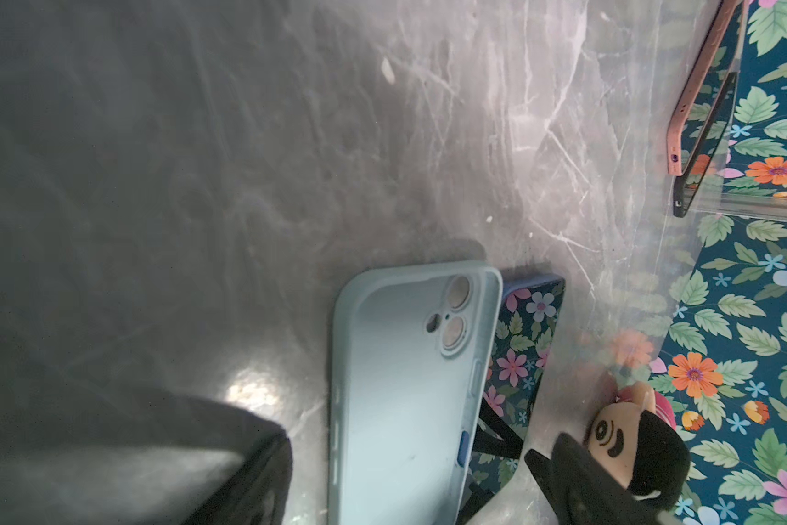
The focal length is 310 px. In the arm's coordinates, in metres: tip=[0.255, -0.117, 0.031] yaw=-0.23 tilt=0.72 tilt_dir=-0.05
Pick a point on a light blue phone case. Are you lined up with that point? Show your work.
Light blue phone case: at (405, 384)
Where the gripper would land, going straight down: (367, 399)
Error right in the picture ≈ 0.018 m
Error up in the picture ≈ -0.004 m
Picture right, in the arm's axes = (cos(yaw), sin(yaw)) = (cos(-0.23), sin(-0.23)) = (0.974, -0.228)
Picture up, in the arm's axes = (-sin(yaw), cos(yaw)) = (0.228, 0.974)
Move = error right × picture right + error up × picture up = 0.018 × (0.974, -0.228) + (-0.004) × (0.228, 0.974) = (0.017, -0.008) m
New position = tip + move = (0.255, -0.117) + (0.017, -0.008) = (0.272, -0.125) m
Length of the move = √(0.017² + (-0.008)²) = 0.019 m
Lined up (within 0.02 m)? 0.019 < 0.02, so yes
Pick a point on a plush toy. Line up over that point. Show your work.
Plush toy: at (632, 440)
Where the gripper would land, going straight down: (367, 399)
Error right in the picture ≈ 0.299 m
Error up in the picture ≈ -0.194 m
Picture right, in the arm's axes = (cos(yaw), sin(yaw)) = (cos(-0.23), sin(-0.23)) = (0.974, -0.228)
Picture up, in the arm's axes = (-sin(yaw), cos(yaw)) = (0.228, 0.974)
Move = error right × picture right + error up × picture up = 0.299 × (0.974, -0.228) + (-0.194) × (0.228, 0.974) = (0.247, -0.257) m
New position = tip + move = (0.255, -0.117) + (0.247, -0.257) = (0.502, -0.374) m
Length of the move = √(0.247² + (-0.257)²) = 0.356 m
Lined up before the move (within 0.02 m)? 0.356 ≥ 0.02, so no
